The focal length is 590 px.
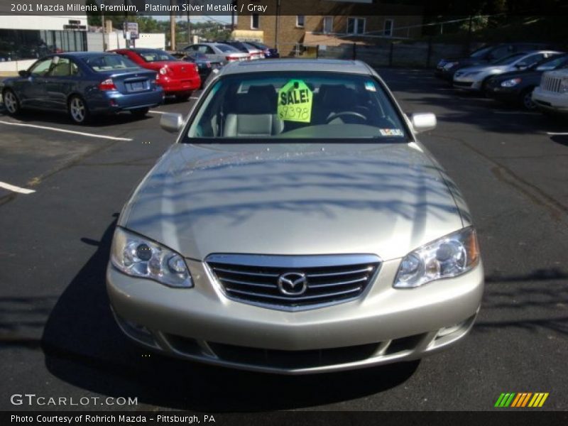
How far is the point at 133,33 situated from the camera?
31.3 m

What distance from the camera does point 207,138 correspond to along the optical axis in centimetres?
425

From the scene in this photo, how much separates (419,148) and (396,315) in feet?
5.86

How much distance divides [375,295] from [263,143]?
5.77 ft

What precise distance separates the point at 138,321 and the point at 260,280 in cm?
66

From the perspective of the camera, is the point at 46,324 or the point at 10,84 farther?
the point at 10,84

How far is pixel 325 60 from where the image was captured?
520 cm

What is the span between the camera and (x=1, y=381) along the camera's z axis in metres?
3.23

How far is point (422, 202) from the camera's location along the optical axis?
314cm

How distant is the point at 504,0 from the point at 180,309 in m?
44.9

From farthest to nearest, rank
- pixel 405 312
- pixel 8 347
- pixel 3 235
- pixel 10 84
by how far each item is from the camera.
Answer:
1. pixel 10 84
2. pixel 3 235
3. pixel 8 347
4. pixel 405 312

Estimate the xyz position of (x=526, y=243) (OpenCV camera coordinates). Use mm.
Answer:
(2139, 272, 5211)

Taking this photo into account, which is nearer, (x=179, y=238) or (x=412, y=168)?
(x=179, y=238)

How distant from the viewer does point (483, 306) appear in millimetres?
4035

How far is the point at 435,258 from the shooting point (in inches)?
113

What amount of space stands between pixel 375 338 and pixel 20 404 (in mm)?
1855

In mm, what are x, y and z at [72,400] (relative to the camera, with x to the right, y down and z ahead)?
(-1097, 972, 3068)

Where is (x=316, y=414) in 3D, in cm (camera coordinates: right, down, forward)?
(16, 101, 296)

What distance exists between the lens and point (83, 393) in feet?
10.2

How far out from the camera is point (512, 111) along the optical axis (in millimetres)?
14539

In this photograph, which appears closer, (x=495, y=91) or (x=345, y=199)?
(x=345, y=199)

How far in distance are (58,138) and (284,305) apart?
31.4 feet

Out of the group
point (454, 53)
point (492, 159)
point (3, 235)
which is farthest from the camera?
point (454, 53)
